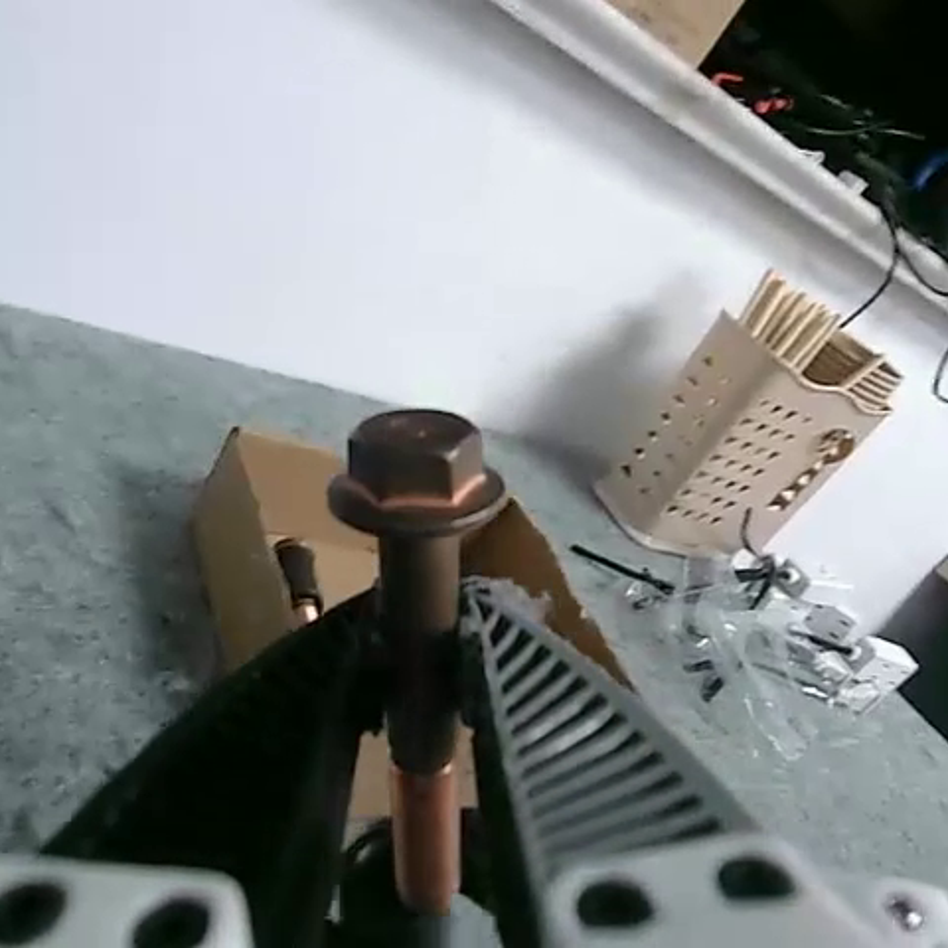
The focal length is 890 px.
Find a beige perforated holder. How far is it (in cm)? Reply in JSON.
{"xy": [743, 439], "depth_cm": 54.9}
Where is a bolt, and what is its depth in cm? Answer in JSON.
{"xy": [417, 652], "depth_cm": 11.3}
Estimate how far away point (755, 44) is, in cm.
62.2
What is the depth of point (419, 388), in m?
0.56
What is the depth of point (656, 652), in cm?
47.1
